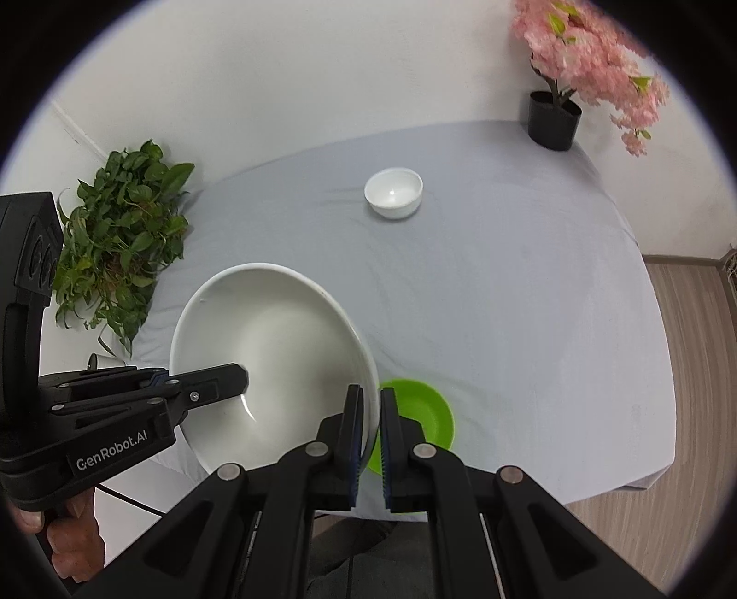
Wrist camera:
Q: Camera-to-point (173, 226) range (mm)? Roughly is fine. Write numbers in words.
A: five hundred thirty-seven millimetres
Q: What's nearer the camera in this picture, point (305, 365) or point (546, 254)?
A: point (305, 365)
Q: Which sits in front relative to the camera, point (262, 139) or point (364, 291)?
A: point (364, 291)
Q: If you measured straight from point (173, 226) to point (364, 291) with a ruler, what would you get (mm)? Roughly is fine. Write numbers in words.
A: five hundred twenty-three millimetres
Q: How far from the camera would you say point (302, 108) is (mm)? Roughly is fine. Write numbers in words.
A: four hundred eighty-four millimetres
